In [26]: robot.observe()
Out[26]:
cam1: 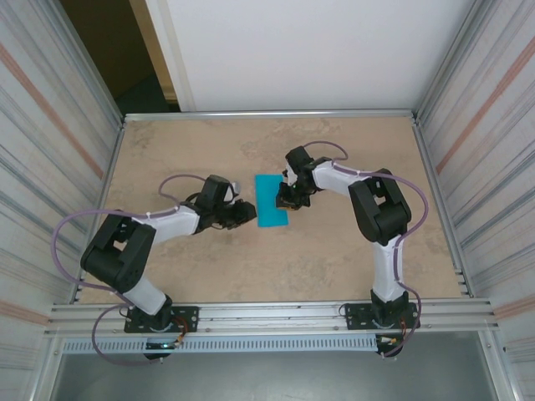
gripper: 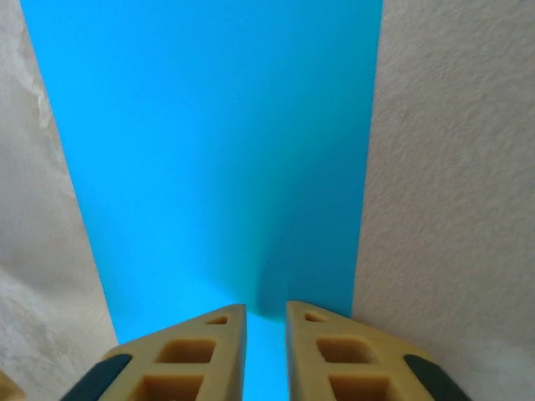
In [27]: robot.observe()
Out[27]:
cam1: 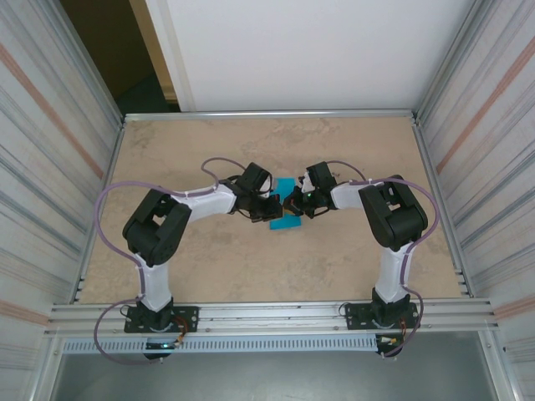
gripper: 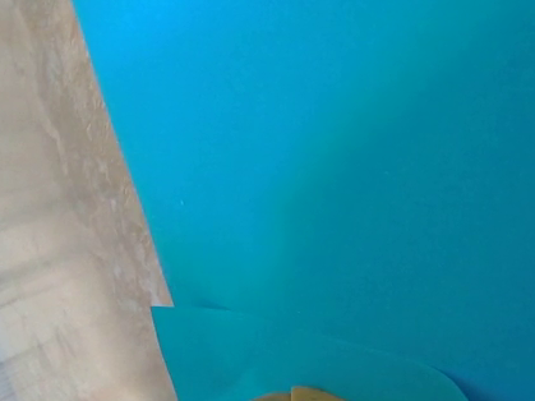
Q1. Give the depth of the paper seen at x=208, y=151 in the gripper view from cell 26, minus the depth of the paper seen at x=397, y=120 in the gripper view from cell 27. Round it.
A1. 3 cm

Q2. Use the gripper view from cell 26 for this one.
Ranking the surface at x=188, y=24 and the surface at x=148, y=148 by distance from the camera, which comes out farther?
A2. the surface at x=148, y=148

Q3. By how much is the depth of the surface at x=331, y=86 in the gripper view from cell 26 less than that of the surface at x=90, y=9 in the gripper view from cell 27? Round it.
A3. 4 cm

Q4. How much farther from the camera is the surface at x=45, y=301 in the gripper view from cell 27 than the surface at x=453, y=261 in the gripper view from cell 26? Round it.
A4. 20 cm

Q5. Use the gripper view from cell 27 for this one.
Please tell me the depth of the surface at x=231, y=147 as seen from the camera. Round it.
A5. 8 cm

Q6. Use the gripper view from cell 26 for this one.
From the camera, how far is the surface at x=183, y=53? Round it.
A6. 8 cm

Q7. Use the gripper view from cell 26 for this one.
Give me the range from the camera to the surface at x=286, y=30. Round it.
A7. 6 cm

